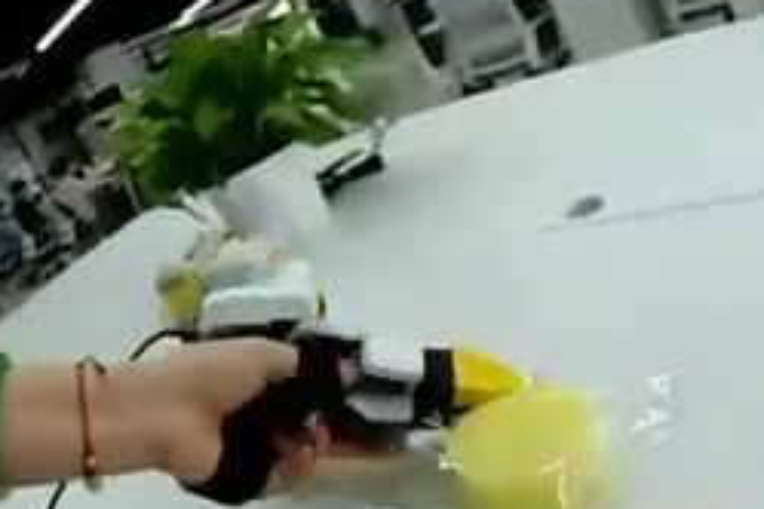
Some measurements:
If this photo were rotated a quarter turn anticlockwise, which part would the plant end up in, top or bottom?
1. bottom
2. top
1
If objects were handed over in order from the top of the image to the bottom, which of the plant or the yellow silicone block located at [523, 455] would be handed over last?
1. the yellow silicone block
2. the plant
1
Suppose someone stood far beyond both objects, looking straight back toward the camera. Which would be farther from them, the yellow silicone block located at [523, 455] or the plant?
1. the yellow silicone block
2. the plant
1
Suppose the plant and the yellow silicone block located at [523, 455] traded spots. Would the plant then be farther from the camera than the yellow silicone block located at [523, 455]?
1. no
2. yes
1
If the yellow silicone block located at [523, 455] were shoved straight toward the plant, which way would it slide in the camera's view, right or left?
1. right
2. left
2
